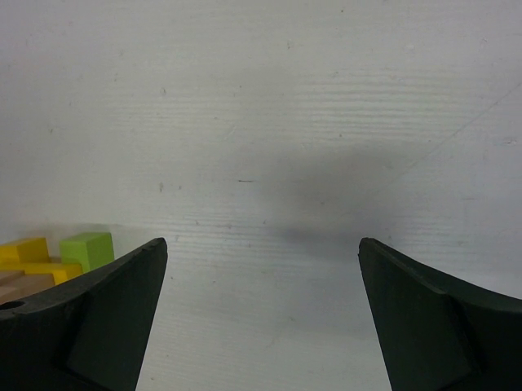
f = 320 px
Prompt: Is the gripper to the left of the wood block tower at <86, 249> in the image? Write 1 for yes and 0 for no.
Response: 0

Prompt: What's the forward offset of the wood block tower at <86, 249> from the fingertips along the tool axis? Give it in millimeters. Reply in plain English.
Response: That'd be 33 mm.

